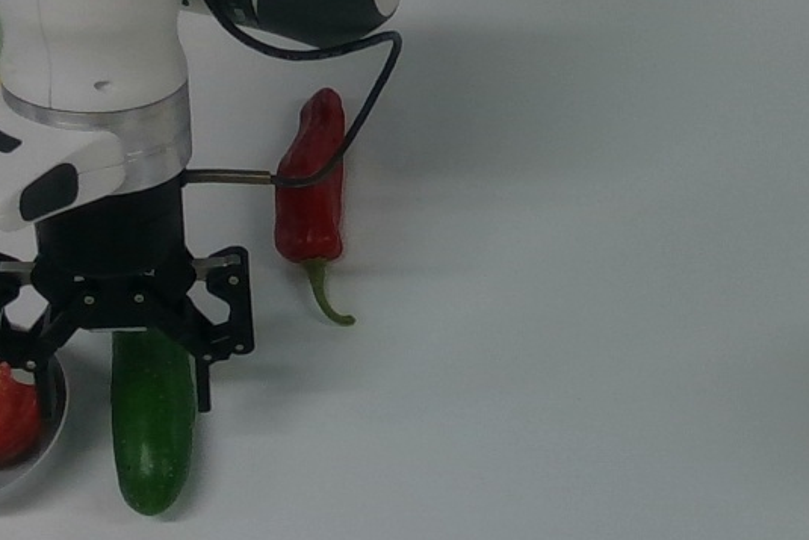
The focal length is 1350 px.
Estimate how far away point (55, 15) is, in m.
0.61
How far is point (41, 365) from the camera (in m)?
0.76
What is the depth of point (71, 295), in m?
0.73
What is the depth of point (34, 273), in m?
0.72
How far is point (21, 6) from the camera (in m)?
0.61
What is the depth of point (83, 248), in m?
0.69
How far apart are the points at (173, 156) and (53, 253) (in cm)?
8.4
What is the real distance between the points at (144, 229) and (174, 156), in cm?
4.3
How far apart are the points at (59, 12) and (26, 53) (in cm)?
3.6
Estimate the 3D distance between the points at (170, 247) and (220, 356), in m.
0.09
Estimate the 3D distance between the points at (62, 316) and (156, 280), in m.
0.05
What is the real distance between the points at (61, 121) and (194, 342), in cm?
17.1
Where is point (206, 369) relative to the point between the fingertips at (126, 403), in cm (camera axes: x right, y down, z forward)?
5.2, -2.1, -1.5
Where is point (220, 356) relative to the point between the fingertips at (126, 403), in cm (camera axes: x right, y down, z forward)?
5.9, -2.8, -1.4
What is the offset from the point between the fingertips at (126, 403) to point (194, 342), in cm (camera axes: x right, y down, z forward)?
4.9, -3.7, -3.0
